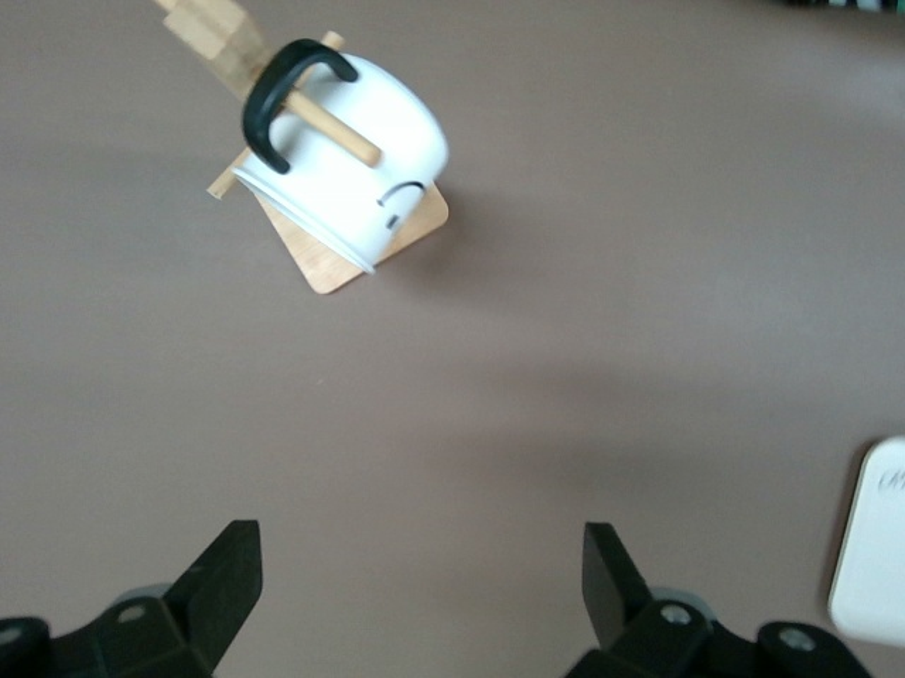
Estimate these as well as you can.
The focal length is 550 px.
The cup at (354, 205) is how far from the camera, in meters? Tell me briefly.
The distance between the lens and the cup at (354, 205) is 0.281 meters.

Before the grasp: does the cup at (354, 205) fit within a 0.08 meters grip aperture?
no

